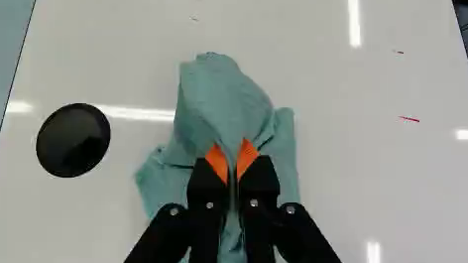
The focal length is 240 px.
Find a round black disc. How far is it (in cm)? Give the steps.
Position in the image: (73, 140)
Edge pixels: (73, 103), (73, 177)
Size in the image = 177 - 103 = 74 px
Physical size ≈ 8.8 cm
Distance = focal length × physical size / size in the image = 240 × 8.8 / 74 = 28.5 cm
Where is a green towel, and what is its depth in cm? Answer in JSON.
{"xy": [223, 98], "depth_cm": 18.5}
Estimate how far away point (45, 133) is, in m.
0.28
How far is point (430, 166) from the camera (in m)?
0.27
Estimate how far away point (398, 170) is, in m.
0.27
